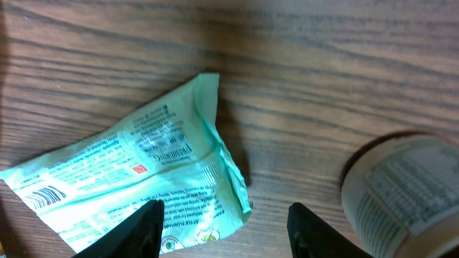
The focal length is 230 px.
(1) Suppose someone pokes the teal packet located at (158, 158) so it slides left in the picture; does it go away from the centre or toward the centre of the frame?
Solution: away from the centre
(2) I want a half-size crop that excludes the small code located at (48, 196). Which half do I discard, left or right?
Solution: left
(3) Looking at this photo, which side of the teal packet located at (158, 158) holds the small code located at (48, 196), left or right?
Solution: left
